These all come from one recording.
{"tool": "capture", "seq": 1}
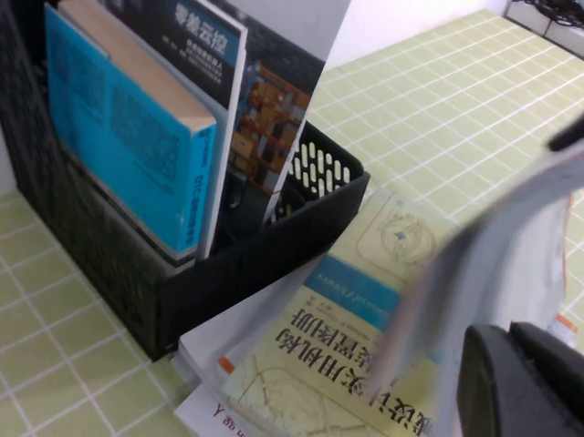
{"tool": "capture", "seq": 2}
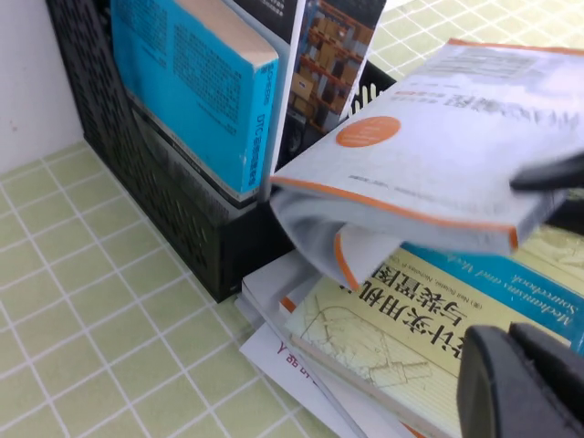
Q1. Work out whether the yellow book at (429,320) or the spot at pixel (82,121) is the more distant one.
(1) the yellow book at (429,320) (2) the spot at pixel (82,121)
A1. (2)

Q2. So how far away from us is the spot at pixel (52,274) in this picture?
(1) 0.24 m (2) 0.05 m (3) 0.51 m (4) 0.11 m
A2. (3)

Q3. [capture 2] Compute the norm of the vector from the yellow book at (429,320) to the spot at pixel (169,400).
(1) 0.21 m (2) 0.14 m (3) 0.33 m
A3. (1)

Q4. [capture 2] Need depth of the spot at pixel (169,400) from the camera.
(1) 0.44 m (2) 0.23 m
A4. (1)

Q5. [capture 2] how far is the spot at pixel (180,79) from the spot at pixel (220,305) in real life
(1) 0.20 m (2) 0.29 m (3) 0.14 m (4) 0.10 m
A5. (1)

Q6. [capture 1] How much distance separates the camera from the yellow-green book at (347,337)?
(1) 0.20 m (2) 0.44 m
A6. (2)

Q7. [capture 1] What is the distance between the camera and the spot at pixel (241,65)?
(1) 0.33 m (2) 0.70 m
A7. (1)

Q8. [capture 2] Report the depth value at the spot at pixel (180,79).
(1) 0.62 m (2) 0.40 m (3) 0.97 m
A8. (2)

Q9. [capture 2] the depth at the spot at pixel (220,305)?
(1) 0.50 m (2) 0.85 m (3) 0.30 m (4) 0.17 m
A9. (1)

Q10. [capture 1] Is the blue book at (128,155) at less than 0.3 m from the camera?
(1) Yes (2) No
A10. (2)

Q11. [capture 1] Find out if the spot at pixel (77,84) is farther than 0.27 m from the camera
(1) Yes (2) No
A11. (1)

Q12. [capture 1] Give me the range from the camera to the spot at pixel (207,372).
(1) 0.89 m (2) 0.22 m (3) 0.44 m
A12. (3)

